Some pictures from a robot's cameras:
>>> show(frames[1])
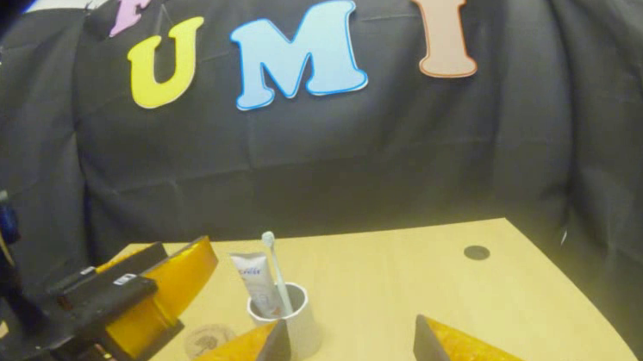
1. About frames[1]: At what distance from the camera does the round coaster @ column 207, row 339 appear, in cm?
33.8 cm.
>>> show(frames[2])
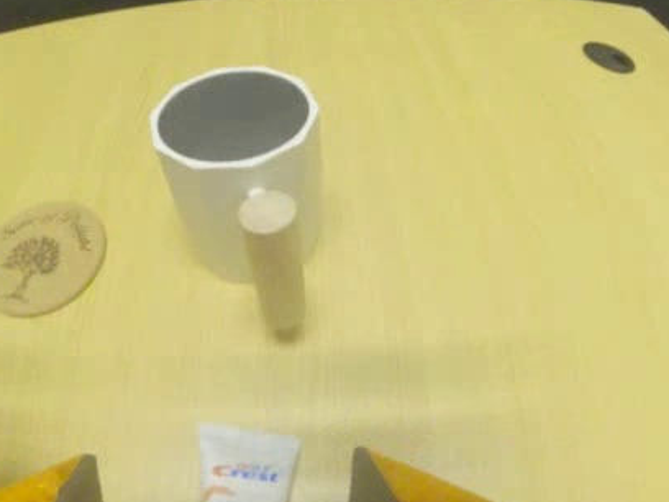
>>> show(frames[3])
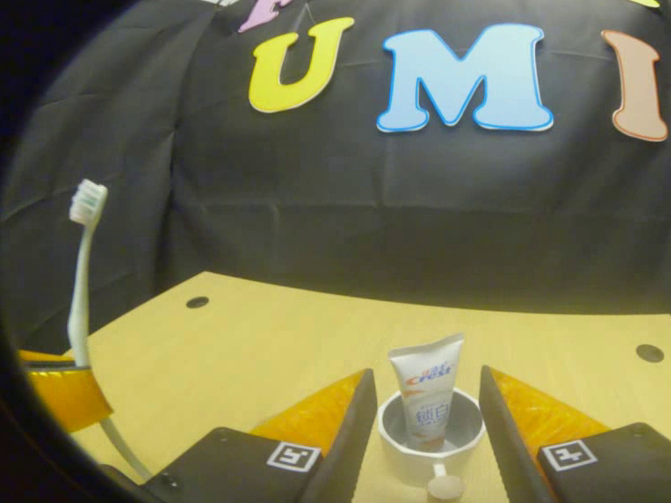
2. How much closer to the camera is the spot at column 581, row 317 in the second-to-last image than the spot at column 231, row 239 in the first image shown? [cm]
54.6 cm.
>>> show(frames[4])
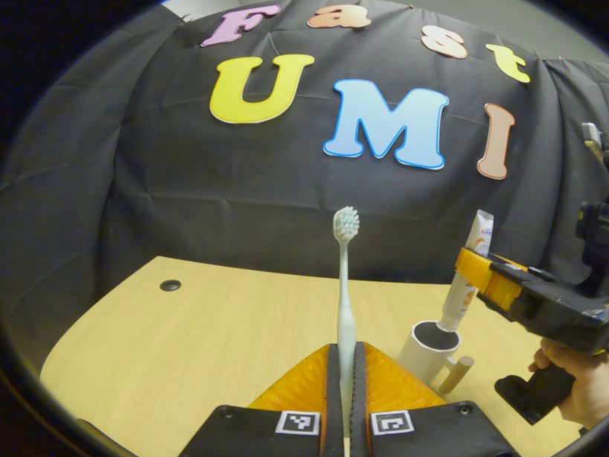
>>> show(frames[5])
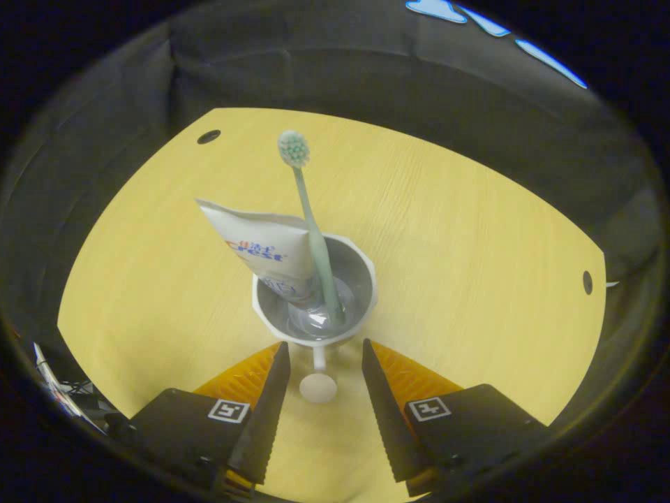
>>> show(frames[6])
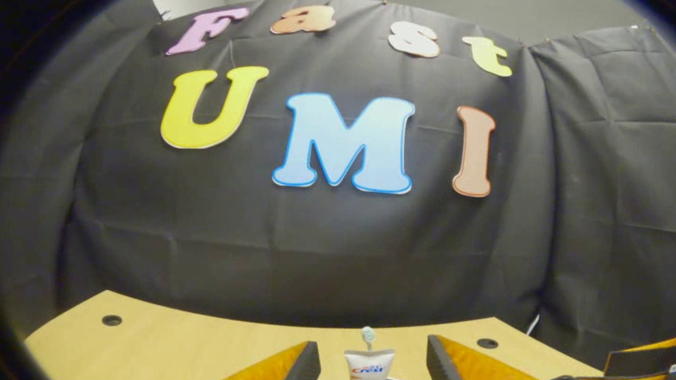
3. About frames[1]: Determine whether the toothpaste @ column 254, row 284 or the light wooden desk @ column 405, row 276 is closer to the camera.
The toothpaste.
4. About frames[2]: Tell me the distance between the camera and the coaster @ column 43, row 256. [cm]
29.0 cm.
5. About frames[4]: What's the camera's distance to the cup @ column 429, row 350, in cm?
25.8 cm.
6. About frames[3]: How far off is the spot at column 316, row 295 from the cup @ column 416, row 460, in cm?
44.6 cm.
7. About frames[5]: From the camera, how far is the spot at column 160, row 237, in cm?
26.4 cm.
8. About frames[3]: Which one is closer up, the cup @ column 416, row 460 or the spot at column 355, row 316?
The cup @ column 416, row 460.
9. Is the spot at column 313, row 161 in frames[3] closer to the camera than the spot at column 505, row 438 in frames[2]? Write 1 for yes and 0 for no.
0
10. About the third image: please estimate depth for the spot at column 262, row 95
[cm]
69.9 cm.
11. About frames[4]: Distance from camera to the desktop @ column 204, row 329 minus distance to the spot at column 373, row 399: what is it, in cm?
33.9 cm.
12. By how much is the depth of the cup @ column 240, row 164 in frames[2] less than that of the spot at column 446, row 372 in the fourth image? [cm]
9.6 cm.
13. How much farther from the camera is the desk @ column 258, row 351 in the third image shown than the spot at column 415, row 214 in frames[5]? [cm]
13.0 cm.
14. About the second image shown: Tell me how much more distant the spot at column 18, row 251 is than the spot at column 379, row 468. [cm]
15.7 cm.
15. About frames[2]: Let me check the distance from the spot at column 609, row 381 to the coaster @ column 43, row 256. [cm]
33.7 cm.
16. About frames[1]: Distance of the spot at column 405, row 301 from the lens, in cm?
36.9 cm.
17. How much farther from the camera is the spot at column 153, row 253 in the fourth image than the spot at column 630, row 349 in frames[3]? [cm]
68.9 cm.
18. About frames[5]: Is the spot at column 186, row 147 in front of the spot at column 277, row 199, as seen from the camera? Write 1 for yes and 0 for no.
0
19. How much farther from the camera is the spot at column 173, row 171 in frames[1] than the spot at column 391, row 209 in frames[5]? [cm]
51.2 cm.
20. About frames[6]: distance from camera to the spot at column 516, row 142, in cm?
82.3 cm.
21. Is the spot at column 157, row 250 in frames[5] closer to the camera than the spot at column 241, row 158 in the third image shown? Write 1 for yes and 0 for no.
1
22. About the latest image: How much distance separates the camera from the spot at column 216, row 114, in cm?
76.8 cm.
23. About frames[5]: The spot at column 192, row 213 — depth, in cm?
28.1 cm.
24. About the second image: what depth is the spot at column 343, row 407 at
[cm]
23.9 cm.
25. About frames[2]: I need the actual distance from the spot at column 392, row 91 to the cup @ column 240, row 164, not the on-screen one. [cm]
22.0 cm.
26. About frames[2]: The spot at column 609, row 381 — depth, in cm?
24.2 cm.
